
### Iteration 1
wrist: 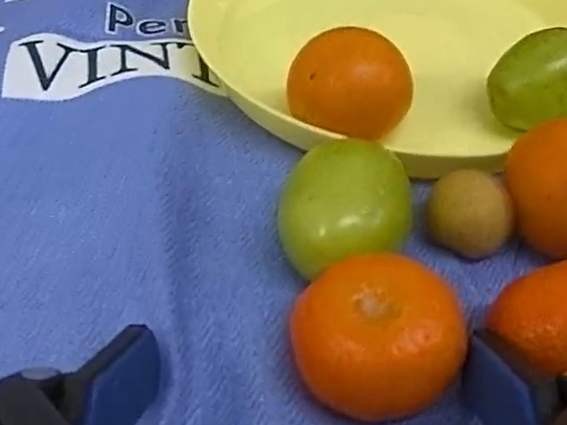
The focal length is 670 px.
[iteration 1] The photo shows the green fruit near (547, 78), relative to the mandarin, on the right.

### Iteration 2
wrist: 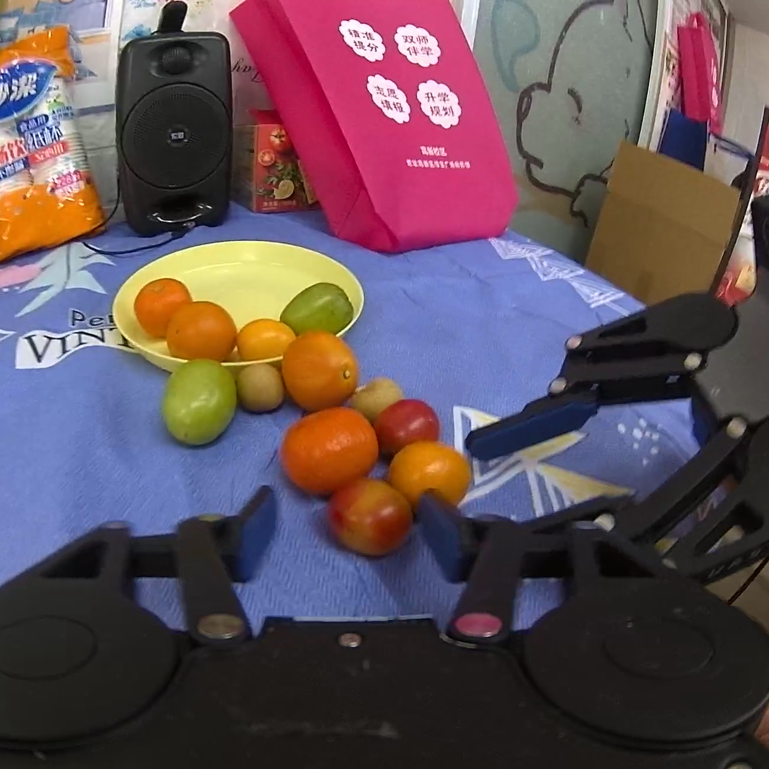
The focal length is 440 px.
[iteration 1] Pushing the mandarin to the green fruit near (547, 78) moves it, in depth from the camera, farther
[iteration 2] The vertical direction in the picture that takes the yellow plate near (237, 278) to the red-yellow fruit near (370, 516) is down.
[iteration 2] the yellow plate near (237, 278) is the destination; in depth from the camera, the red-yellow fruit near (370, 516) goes farther
